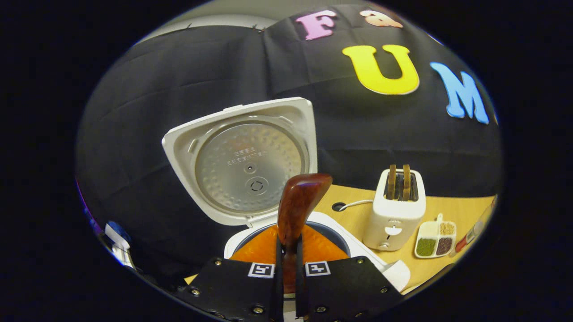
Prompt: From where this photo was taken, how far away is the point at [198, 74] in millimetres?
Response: 509

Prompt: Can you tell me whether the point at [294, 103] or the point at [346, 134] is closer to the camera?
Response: point at [294, 103]

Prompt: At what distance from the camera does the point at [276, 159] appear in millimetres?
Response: 234

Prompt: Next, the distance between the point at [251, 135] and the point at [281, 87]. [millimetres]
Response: 659

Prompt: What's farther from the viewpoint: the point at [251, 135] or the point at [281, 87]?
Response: point at [281, 87]

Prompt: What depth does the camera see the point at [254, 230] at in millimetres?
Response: 258

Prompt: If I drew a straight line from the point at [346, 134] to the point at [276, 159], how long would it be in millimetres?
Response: 493

